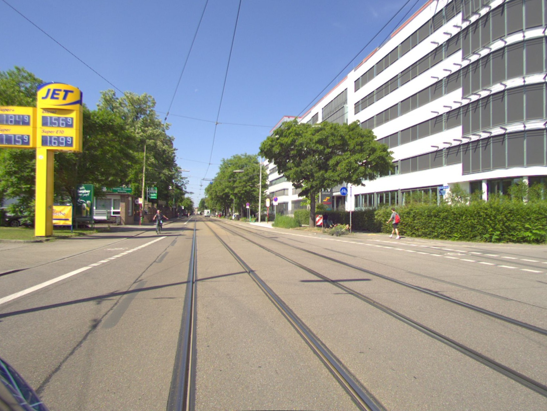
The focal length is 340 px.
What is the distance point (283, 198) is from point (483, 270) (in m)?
69.5

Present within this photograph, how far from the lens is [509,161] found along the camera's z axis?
78.5 feet

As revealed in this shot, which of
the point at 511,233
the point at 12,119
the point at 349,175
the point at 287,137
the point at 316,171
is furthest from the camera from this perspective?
the point at 287,137

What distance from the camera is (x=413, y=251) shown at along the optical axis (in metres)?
14.0

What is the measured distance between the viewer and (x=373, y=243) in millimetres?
17667

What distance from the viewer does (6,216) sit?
87.0 ft

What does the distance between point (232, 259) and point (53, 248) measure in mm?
9178

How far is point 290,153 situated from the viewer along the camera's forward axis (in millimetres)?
33754

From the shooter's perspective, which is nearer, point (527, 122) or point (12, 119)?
point (12, 119)

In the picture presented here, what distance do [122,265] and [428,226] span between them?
16581 mm

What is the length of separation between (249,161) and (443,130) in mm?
43387

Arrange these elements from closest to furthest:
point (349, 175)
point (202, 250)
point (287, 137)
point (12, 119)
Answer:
point (202, 250)
point (12, 119)
point (349, 175)
point (287, 137)

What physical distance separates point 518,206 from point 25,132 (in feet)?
83.2

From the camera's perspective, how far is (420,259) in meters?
11.4

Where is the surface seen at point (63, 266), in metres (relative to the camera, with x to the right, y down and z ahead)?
(-6.19, 1.77, 10.19)

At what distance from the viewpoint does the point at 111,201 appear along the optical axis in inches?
1507

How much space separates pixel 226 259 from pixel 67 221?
47.3 feet

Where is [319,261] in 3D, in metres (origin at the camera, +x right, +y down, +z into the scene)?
(1.49, 1.76, 10.92)

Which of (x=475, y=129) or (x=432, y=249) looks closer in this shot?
(x=432, y=249)

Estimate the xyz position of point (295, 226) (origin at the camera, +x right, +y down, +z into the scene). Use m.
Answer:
(2.18, 2.03, 33.67)

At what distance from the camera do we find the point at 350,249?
14.6m

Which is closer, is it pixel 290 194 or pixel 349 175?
pixel 349 175

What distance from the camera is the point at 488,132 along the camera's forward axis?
82.3 feet
